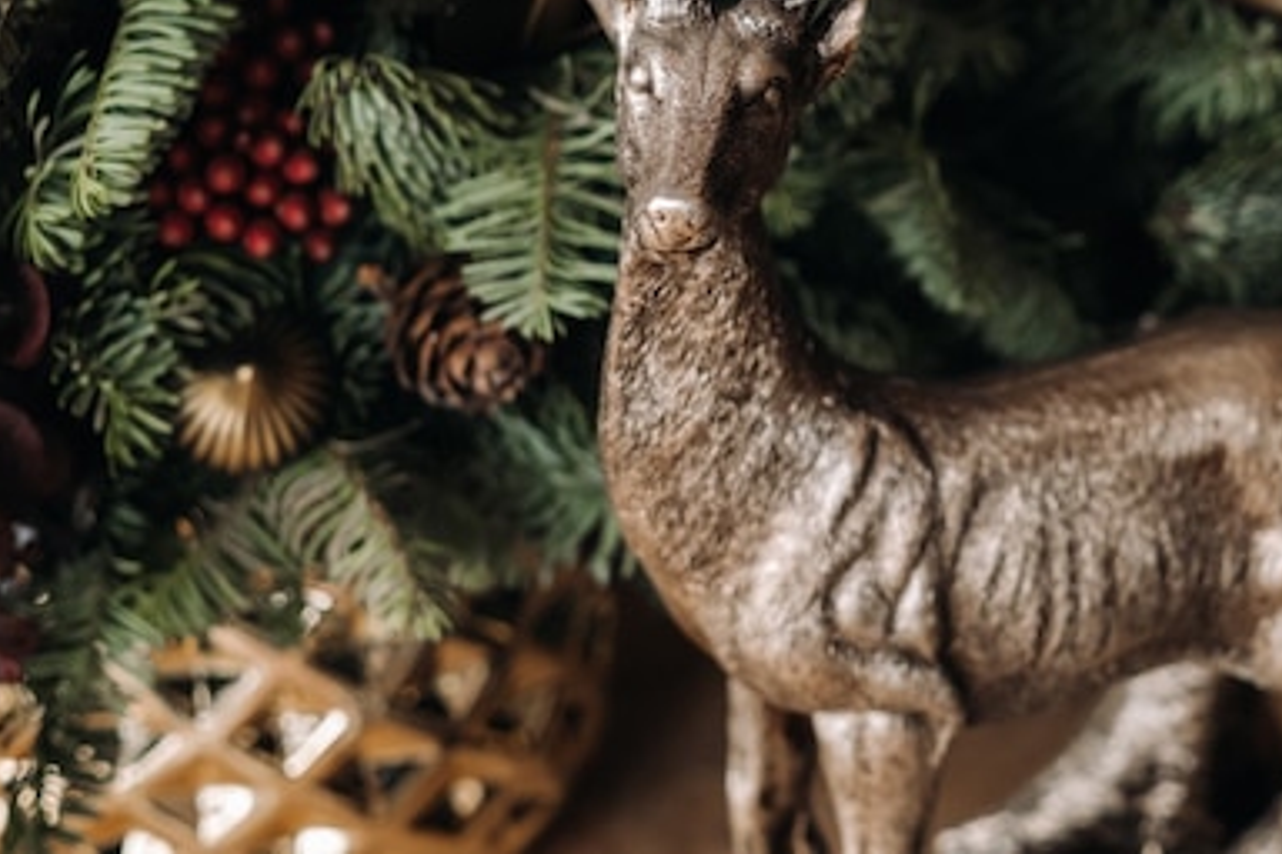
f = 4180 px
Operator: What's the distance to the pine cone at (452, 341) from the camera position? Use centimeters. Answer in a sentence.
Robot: Seen from the camera, the pine cone at (452, 341) lies at a depth of 88.2 cm.
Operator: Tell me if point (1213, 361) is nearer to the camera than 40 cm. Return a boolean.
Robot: false
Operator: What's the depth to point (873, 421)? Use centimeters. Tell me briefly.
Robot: The picture puts point (873, 421) at a depth of 83.5 cm.
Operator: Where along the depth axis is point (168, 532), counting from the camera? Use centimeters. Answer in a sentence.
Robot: In this image, the depth of point (168, 532) is roughly 89.2 cm.
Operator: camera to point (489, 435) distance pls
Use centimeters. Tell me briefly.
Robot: Looking through the camera, point (489, 435) is about 92.0 cm away.
